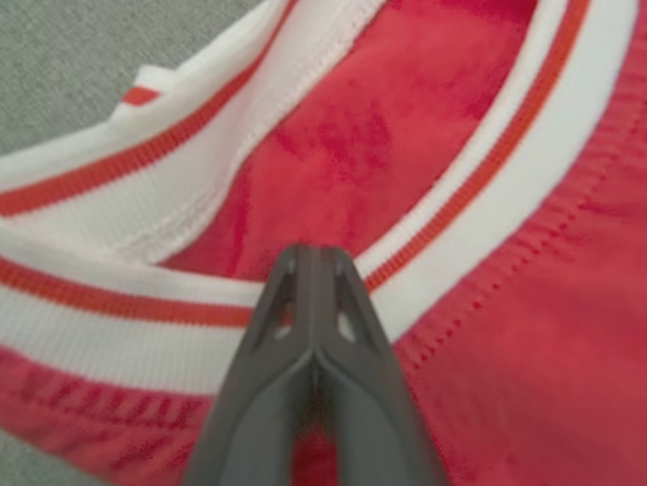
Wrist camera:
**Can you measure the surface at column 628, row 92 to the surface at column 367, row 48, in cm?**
4.7 cm

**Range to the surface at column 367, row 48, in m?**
0.119 m

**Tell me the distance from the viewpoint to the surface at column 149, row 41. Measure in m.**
0.148 m

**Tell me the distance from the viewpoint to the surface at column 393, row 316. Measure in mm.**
100 mm

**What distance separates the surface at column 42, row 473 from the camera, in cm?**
10.8 cm

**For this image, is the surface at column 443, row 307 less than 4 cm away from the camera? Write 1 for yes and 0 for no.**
0

